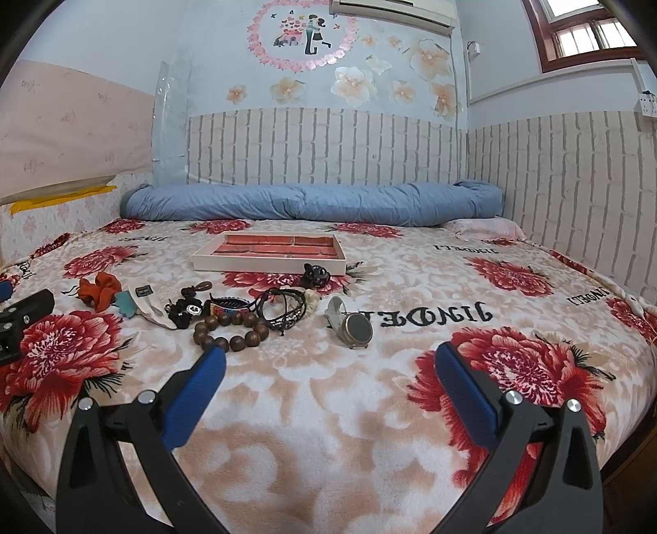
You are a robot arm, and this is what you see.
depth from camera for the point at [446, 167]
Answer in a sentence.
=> From where the picture was taken, the point at [446, 167] is about 1.453 m away.
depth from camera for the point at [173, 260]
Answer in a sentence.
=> From where the picture was taken, the point at [173, 260] is about 0.533 m away.
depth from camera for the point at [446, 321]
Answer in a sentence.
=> From where the picture was taken, the point at [446, 321] is about 0.356 m away.
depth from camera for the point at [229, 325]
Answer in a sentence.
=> From where the picture was taken, the point at [229, 325] is about 0.329 m away.
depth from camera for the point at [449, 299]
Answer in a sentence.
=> From where the picture was taken, the point at [449, 299] is about 0.430 m away.
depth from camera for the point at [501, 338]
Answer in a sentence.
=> From where the picture was taken, the point at [501, 338] is about 0.298 m away.
